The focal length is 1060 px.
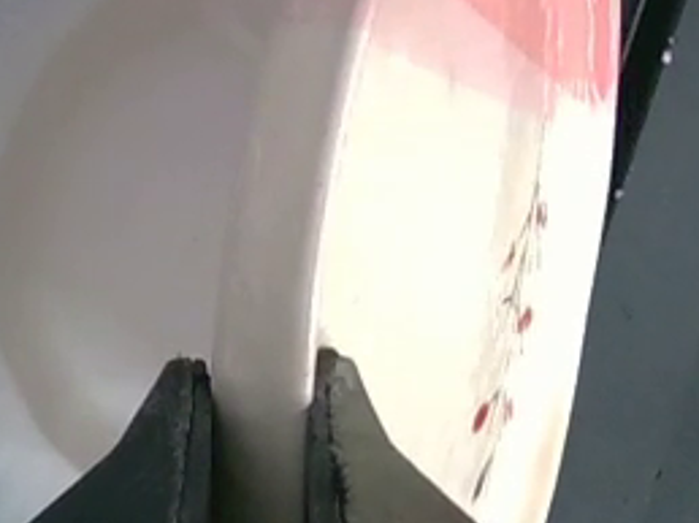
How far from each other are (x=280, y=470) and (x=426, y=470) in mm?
102

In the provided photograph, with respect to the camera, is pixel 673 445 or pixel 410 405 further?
pixel 673 445

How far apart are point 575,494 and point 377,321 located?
0.232 m

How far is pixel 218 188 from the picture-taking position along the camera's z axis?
0.940ft

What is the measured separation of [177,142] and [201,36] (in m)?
0.028

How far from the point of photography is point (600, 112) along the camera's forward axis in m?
0.280

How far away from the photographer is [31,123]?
9.24 inches

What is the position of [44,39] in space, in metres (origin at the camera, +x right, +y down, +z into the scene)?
(-0.067, -0.049, 0.227)

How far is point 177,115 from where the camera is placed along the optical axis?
278 millimetres

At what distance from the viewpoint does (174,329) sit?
0.285 metres

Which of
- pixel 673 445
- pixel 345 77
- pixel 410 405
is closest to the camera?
pixel 345 77

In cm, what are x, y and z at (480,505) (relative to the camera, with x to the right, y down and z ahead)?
(3.1, 5.8, 25.5)

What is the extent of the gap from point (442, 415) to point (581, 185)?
0.280ft

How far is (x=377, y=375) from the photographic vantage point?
18.3cm

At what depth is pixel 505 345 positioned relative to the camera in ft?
0.831

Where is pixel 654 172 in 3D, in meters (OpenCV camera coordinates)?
(0.109, -0.032, 0.391)

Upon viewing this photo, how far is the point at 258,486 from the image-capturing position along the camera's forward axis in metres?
0.122

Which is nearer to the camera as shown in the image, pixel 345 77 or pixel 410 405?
pixel 345 77

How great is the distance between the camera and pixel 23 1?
0.218 metres

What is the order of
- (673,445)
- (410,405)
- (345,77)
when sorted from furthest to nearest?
(673,445) → (410,405) → (345,77)

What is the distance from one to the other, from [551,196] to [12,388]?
0.450 feet

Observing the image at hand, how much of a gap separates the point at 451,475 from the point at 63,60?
0.127 m
